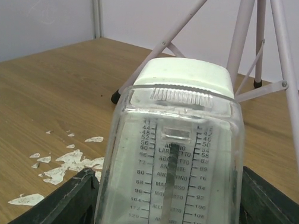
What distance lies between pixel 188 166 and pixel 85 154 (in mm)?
279

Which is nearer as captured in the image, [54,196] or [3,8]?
[54,196]

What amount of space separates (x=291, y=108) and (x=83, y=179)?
0.247m

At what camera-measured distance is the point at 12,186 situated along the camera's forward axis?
284mm

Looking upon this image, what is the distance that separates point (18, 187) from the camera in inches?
11.12

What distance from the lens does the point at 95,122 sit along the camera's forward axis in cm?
39.9

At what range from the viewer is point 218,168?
3.04 inches

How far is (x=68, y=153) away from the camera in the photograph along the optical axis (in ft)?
1.096

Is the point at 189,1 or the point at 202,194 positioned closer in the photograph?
the point at 202,194

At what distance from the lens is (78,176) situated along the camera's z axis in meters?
0.087

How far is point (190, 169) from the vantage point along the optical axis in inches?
3.03

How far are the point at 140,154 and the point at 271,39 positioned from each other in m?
0.600

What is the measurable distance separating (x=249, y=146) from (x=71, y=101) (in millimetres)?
331

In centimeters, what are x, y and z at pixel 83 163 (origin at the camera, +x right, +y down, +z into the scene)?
(-8.7, 6.8, 31.9)

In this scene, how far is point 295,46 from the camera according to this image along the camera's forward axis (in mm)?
529

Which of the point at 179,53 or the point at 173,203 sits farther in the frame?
the point at 179,53

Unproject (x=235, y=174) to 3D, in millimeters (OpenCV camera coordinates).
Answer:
(30, 22, 79)
